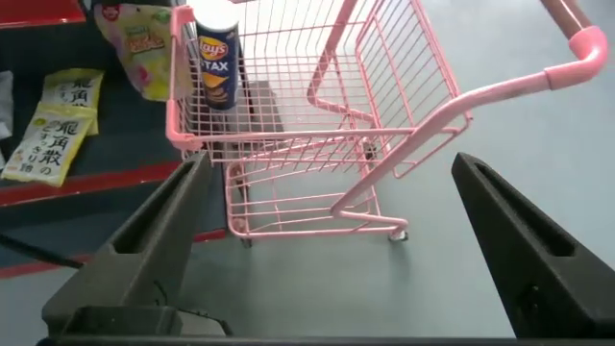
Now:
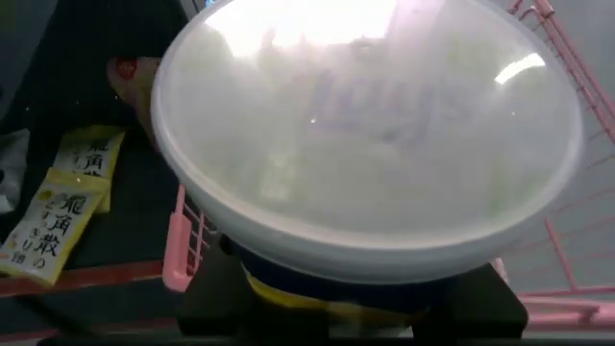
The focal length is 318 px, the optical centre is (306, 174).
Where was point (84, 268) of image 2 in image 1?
[85, 174]
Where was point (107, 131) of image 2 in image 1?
[87, 72]
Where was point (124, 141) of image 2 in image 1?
[103, 82]
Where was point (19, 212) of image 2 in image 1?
[16, 137]
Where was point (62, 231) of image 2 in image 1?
[62, 147]
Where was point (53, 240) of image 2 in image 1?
[55, 154]
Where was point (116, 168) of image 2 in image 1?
[100, 102]
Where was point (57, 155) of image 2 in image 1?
[43, 92]
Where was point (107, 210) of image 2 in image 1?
[96, 133]
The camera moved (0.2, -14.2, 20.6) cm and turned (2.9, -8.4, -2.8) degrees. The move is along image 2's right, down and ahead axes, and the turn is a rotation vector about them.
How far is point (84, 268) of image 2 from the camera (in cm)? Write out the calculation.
In image 1: (85, 174)
Lens distortion: small
With the camera's turn undone = (85, 174) rotated by (-2.9, 8.4, 2.8) degrees = (148, 181)
Parallax in y = 181 - 268 = -87 px
Pixels from centre = 181 - 174 = 7 px
Depth = (focal length * move down - pixels from centre * move ahead) / parallax = (318 * (-14.2) - 7 * 20.6) / (-87) = (-4515.6 - 144.2) / (-87) = -4659.8 / (-87) = 53.6 cm
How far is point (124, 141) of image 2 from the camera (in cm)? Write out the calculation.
In image 1: (103, 82)
Lens distortion: small
With the camera's turn undone = (103, 82) rotated by (-2.9, 8.4, 2.8) degrees = (169, 98)
Parallax in x = 169 - 124 = 45 px
Pixels from centre = 169 - 306 = -137 px
Depth = (focal length * move right - pixels from centre * move ahead) / parallax = (318 * 0.2 - (-137) * 20.6) / 45 = (63.6 - (-2822.2)) / 45 = 2885.8 / 45 = 64.1 cm
